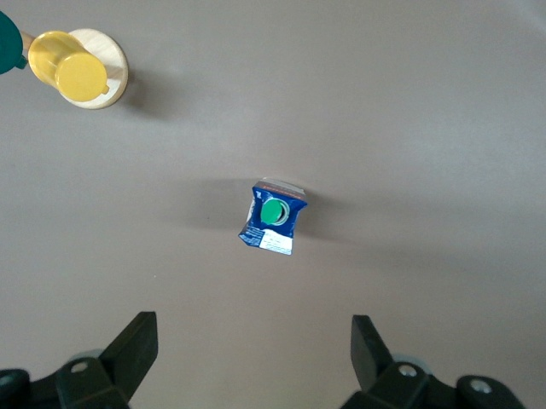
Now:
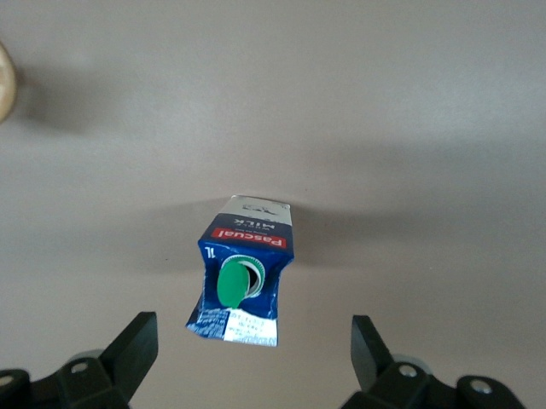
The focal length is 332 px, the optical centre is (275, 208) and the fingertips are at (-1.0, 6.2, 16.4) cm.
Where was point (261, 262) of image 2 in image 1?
[288, 204]
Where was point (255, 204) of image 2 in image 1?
[280, 183]
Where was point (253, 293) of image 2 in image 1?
[280, 222]
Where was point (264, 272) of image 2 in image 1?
[289, 210]
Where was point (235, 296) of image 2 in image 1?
[271, 217]
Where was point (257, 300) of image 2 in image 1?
[282, 227]
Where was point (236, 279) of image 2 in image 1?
[273, 209]
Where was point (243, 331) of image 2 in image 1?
[272, 243]
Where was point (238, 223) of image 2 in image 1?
[274, 185]
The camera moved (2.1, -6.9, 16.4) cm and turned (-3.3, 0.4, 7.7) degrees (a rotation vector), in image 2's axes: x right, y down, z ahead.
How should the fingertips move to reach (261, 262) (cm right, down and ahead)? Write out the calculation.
In image 1: (288, 204)
Lens distortion: small
Corrected for the turn = (288, 204) rotated by (3.3, -0.4, -7.7) degrees = (284, 183)
Parallax in y = 183 − 262 = -79 px
Pixels from centre = 183 − 208 = -25 px
Depth = (focal length × move down − pixels from centre × move ahead) / parallax = (332 × (-6.9) − (-25) × 16.4) / (-79) = (-2290.8 − (-410)) / (-79) = -1880.8 / (-79) = 23.8 cm
Right of the camera = (x − centre x) × depth / focal length = (261 − 275) × 23.8 / 332 = -1.0 cm
Down from the camera = (y − centre y) × depth / focal length = (262 − 208) × 23.8 / 332 = 3.9 cm
Offset = (right, down, depth) − fingertips = (-1.0, 3.9, 23.8) − (-1.0, 6.2, 16.4) = (0.0, -2.3, 7.4) cm
Would the fingertips close on that exact spot? no
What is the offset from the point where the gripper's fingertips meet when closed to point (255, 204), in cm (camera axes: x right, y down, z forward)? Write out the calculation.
In image 1: (280, 183)
Lens distortion: small
Corrected for the turn = (280, 183) rotated by (3.3, -0.4, -7.7) degrees = (273, 163)
Parallax in y = 163 − 204 = -41 px
Pixels from centre = 163 − 208 = -45 px
Depth = (focal length × move down − pixels from centre × move ahead) / parallax = (332 × (-6.9) − (-45) × 16.4) / (-41) = (-2290.8 − (-738)) / (-41) = -1552.8 / (-41) = 37.9 cm
Right of the camera = (x − centre x) × depth / focal length = (255 − 275) × 37.9 / 332 = -2.3 cm
Down from the camera = (y − centre y) × depth / focal length = (204 − 208) × 37.9 / 332 = -0.5 cm
Offset = (right, down, depth) − fingertips = (-2.3, -0.5, 37.9) − (-1.0, 6.2, 16.4) = (-1.3, -6.7, 21.5) cm
Would the fingertips close on that exact spot? no
